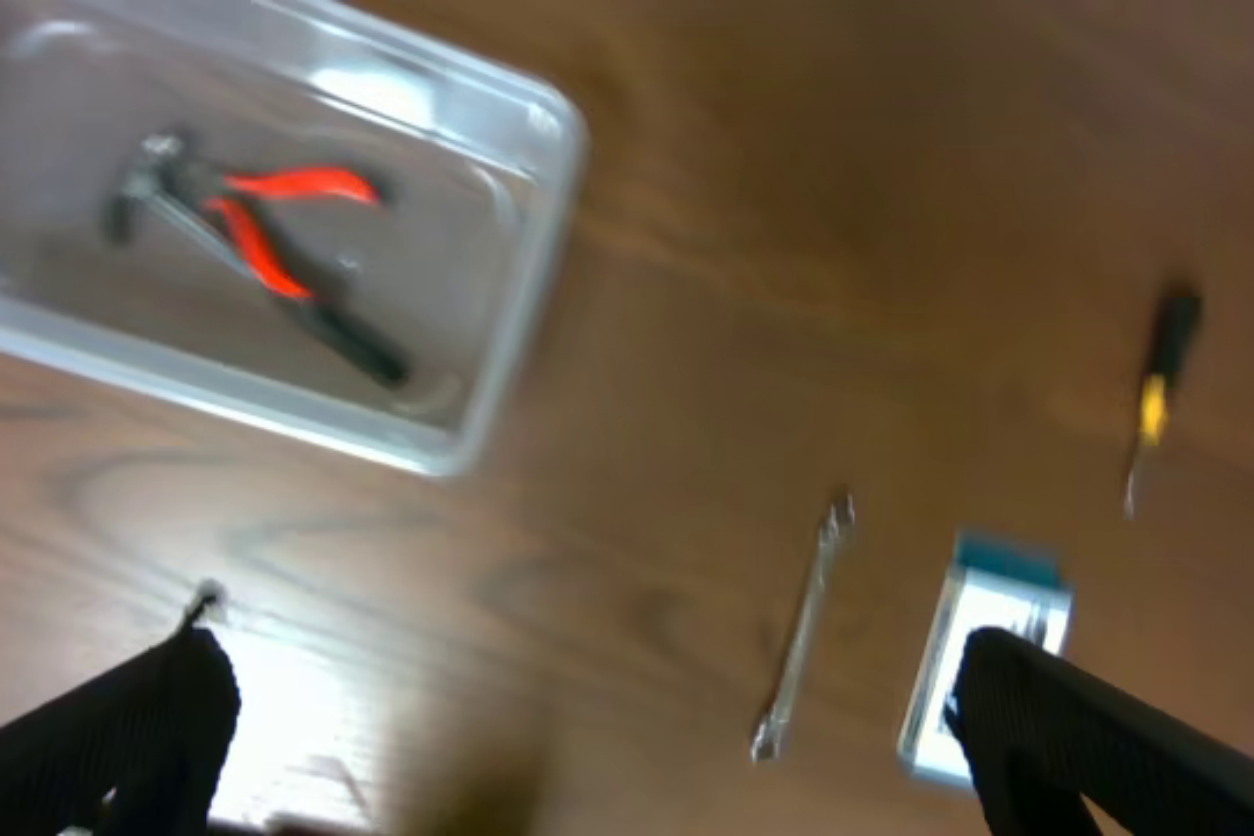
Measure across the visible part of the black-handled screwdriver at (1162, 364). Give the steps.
Real size ≈ 13.1 cm
Edges: (1126, 476), (1188, 286)
Apparent size = √((1188 − 1126)² + (476 − 286)²) = 200 px
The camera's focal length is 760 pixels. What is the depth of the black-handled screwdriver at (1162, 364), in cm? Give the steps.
Distance from the camera = focal length × real size ÷ apparent size = 760 × 13.1 ÷ 200 = 49.8 cm
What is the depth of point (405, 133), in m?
0.424
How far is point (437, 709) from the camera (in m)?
0.435
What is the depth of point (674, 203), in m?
0.449
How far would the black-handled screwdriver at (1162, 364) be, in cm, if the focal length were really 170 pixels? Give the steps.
Distance from the camera = focal length × real size ÷ apparent size = 170 × 13.1 ÷ 200 = 11.1 cm
